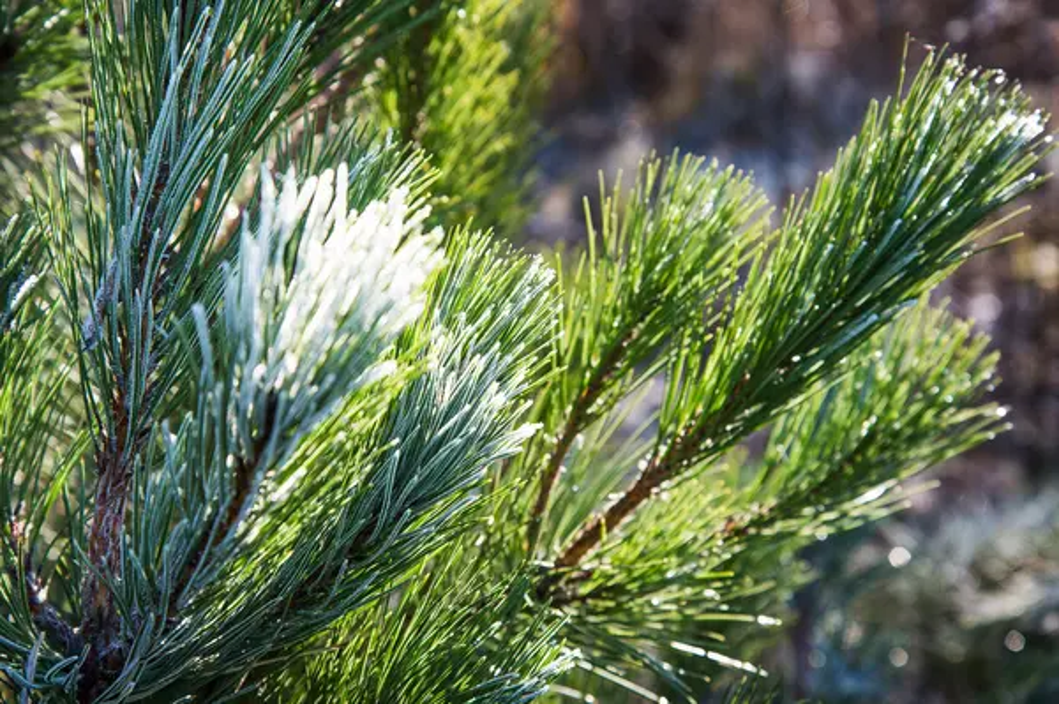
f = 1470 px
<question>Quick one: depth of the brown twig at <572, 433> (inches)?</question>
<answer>24.6 in from the camera.</answer>
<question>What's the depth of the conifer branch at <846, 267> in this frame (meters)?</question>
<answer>About 0.569 m.</answer>
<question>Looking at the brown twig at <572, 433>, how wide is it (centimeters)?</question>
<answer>Something like 0.6 cm.</answer>
